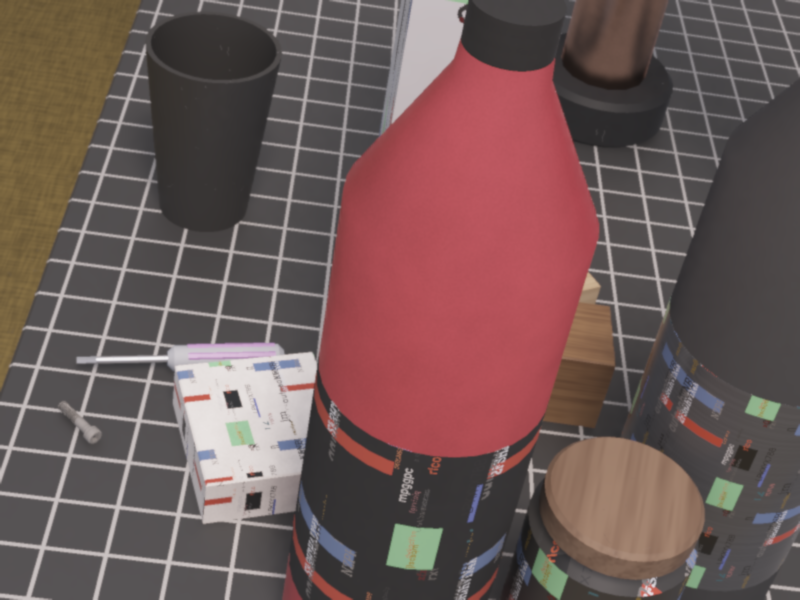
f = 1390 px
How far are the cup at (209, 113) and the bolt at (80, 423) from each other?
Roughly 18.3 centimetres
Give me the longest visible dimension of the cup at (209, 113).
Roughly 12.3 centimetres
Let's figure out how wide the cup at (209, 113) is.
Roughly 6.4 centimetres
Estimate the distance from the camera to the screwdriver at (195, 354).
Roughly 71.4 centimetres
